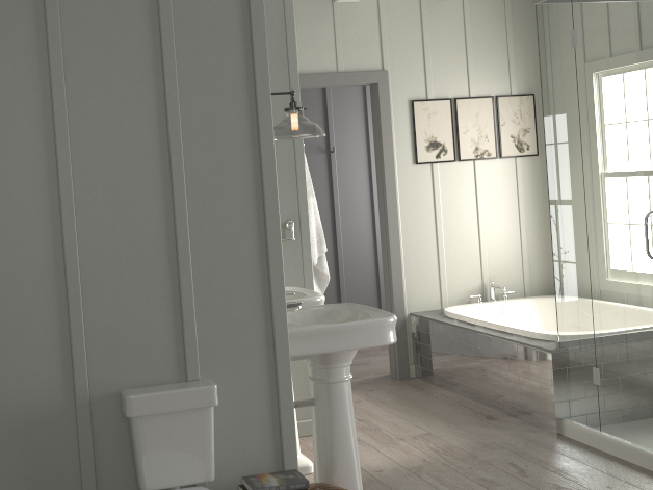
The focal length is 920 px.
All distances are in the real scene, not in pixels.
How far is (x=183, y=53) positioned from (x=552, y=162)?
8.16 feet

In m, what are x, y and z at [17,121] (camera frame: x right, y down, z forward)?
(-1.06, -0.42, 3.04)

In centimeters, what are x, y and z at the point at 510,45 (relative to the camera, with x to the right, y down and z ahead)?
(134, -147, 690)

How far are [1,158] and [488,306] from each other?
438cm

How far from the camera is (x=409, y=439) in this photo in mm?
5209

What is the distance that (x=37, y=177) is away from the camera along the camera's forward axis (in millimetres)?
3077

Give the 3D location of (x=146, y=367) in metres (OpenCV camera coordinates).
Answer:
(-0.64, 0.44, 3.24)

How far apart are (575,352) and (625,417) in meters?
0.45

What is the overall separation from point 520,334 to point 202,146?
9.68 feet

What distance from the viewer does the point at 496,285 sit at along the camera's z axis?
6.79 metres

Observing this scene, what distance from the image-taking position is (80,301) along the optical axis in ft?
10.3

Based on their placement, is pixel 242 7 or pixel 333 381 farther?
pixel 333 381

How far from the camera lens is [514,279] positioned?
6997 millimetres

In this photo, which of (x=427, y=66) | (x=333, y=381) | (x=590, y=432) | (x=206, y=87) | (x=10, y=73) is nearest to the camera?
(x=10, y=73)

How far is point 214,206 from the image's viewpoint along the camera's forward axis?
3.31 metres

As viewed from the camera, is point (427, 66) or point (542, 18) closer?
point (542, 18)

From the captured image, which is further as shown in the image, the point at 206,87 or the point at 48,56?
the point at 206,87

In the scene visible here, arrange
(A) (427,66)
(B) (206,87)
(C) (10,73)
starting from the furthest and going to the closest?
(A) (427,66) > (B) (206,87) > (C) (10,73)

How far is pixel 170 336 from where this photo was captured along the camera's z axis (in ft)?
10.7

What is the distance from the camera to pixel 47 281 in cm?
311

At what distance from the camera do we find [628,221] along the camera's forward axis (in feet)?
14.9

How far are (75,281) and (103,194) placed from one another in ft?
1.05

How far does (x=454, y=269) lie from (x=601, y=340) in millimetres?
2073
